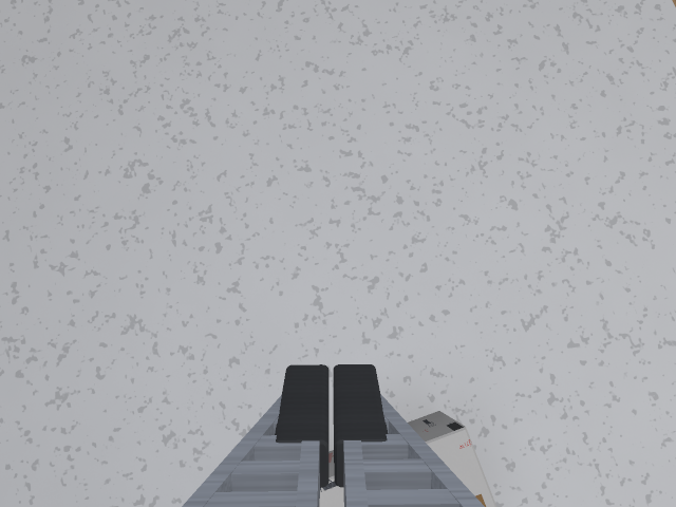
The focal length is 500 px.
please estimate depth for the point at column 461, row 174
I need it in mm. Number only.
284
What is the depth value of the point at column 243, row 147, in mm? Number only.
290
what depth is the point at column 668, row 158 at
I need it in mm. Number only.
282
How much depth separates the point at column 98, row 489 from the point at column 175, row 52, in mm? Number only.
49
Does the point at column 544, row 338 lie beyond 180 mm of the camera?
yes
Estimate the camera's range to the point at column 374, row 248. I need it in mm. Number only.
276
